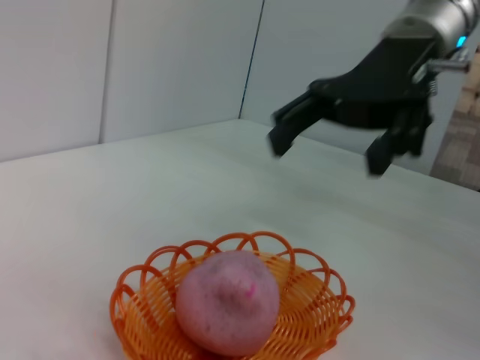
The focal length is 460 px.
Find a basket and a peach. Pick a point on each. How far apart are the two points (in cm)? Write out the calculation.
Basket: pixel (315, 319), depth ~ 30.7 cm
Peach: pixel (226, 302), depth ~ 25.9 cm
Offset across the image ~ 6.3 cm
Depth offset = 30.7 - 25.9 = 4.8 cm
Total distance = sqrt(offset across the image**2 + depth offset**2) = sqrt(6.3**2 + 4.8**2) = 7.9 cm
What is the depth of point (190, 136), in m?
0.705
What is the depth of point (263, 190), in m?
0.548
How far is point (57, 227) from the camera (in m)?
0.381
